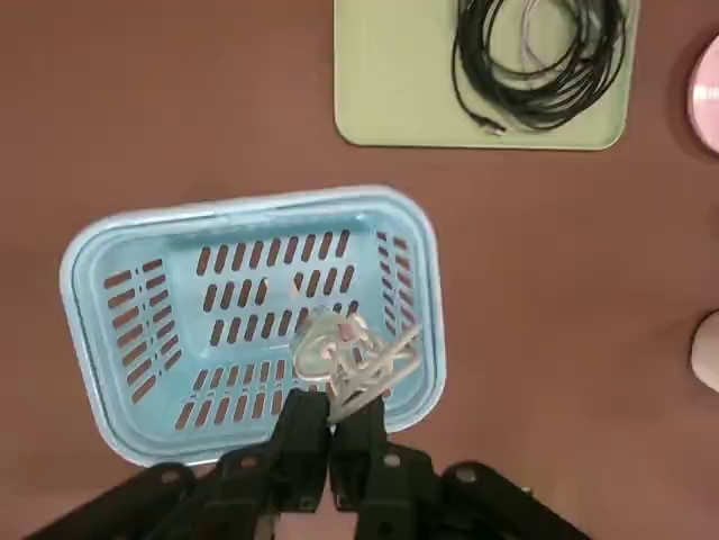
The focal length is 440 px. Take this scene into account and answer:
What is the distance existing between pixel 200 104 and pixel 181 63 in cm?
4.8

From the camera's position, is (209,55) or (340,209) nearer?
(340,209)

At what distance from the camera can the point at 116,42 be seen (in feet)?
1.587

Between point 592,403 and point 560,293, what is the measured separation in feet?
0.615

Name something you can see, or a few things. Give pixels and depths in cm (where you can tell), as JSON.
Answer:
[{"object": "blue basket", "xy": [254, 315], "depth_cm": 56.5}, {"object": "pale coiled cord", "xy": [349, 350]}]

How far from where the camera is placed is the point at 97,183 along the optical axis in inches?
20.09

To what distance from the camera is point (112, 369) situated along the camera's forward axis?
394mm

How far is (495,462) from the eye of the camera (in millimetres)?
653

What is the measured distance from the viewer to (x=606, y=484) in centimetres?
68.6

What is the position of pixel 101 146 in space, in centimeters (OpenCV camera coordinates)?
(-30.5, -14.9, 50.3)

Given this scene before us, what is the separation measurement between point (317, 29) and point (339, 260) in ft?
0.905

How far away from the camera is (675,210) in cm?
60.6

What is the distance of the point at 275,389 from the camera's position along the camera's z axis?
1.598 ft

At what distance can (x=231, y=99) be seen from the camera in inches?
20.07

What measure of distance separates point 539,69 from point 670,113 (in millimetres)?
197

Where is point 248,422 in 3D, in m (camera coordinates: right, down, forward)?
(-0.113, 0.147, 0.430)

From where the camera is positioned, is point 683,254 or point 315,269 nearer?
point 315,269

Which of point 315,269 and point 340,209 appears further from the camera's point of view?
point 315,269
